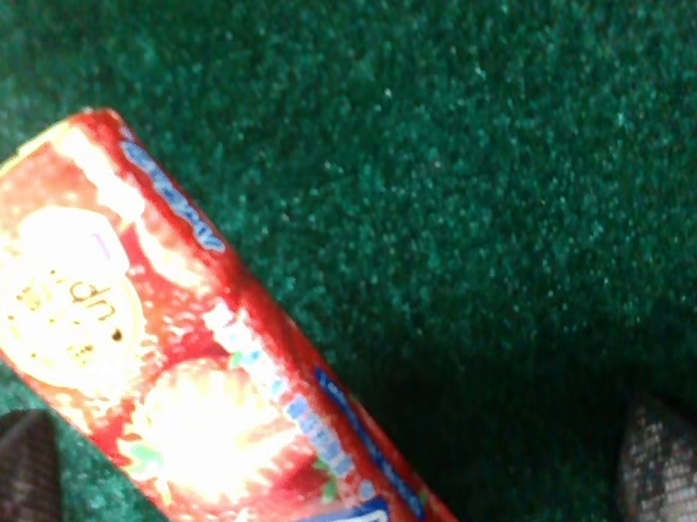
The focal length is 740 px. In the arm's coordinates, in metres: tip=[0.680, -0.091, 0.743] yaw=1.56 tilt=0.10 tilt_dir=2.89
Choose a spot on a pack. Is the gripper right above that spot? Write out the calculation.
Pack: at (160, 368)
Where the gripper would land: (338, 443)
Gap right in the image ≈ -0.024 m
Gap up in the image ≈ 0.023 m
Image right, in the arm's axes = (cos(yaw), sin(yaw)) = (cos(1.56), sin(1.56)) = (0.011, 1.000)
Image up, in the arm's axes = (-sin(yaw), cos(yaw)) = (-1.000, 0.011)
Move = gap right · image right + gap up · image up = -0.024 · (0.011, 1.000) + 0.023 · (-1.000, 0.011) = (-0.023, -0.024) m
New position = tip + move = (0.680, -0.091) + (-0.023, -0.024) = (0.657, -0.115) m
Length of the move = √((-0.023)² + (-0.024)²) = 0.033 m
Lined up (within 0.02 m)? 0.033 ≥ 0.02, so no
